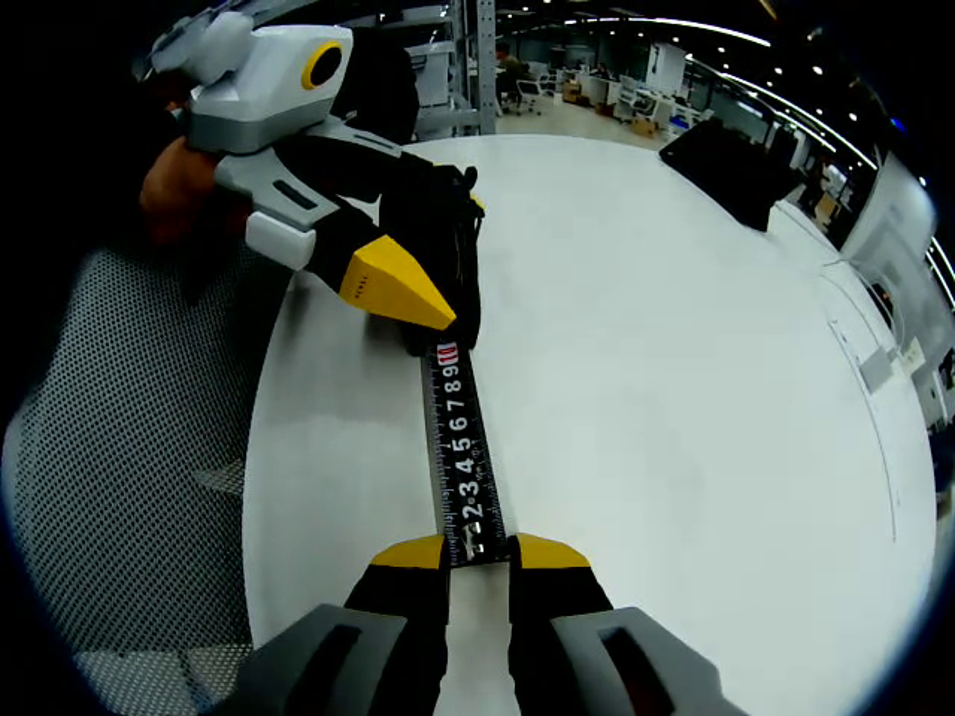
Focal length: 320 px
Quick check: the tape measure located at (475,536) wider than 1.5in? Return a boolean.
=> false
